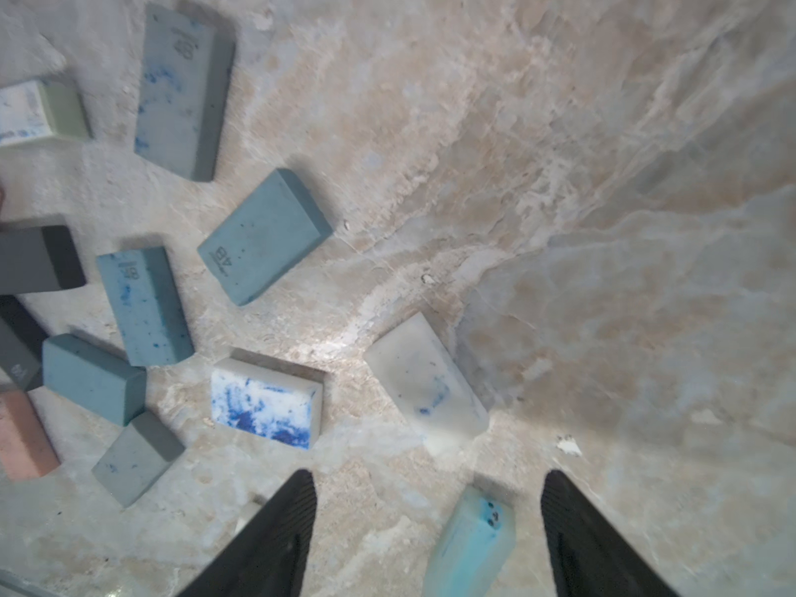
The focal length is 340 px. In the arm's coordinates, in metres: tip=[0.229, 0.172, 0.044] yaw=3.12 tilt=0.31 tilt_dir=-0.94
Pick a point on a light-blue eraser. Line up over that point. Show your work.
Light-blue eraser: pixel (471, 543)
Spot straight below the gripper: (447, 437)
Offset right in the picture ≈ 0.010 m
Offset up in the picture ≈ -0.038 m
Picture right, in the arm's axes = (cos(yaw), sin(yaw)) = (cos(3.12), sin(3.12)) = (-1.000, 0.022)
Picture up, in the arm's axes = (-sin(yaw), cos(yaw)) = (-0.022, -1.000)
Move = offset right × picture right + offset up × picture up = 0.010 × (-1.000, 0.022) + (-0.038) × (-0.022, -1.000) = (-0.009, 0.038) m
Goal = tip + move = (0.229, 0.172) + (-0.009, 0.038) = (0.220, 0.210) m
Distance to move = √((-0.009)² + 0.038²) = 0.039 m
Lined up already (within 0.02 m)? 0.039 ≥ 0.02, so no
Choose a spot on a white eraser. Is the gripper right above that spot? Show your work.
White eraser: pixel (424, 382)
Spot straight below the gripper: (447, 437)
Offset right in the picture ≈ -0.008 m
Offset up in the picture ≈ 0.020 m
Picture right, in the arm's axes = (cos(yaw), sin(yaw)) = (cos(3.12), sin(3.12)) = (-1.000, 0.022)
Picture up, in the arm's axes = (-sin(yaw), cos(yaw)) = (-0.022, -1.000)
Move = offset right × picture right + offset up × picture up = -0.008 × (-1.000, 0.022) + 0.020 × (-0.022, -1.000) = (0.008, -0.020) m
Goal = tip + move = (0.229, 0.172) + (0.008, -0.020) = (0.237, 0.152) m
Distance to move = √(0.008² + (-0.020)²) = 0.022 m
Lined up (within 0.02 m)? 0.022 ≥ 0.02, so no
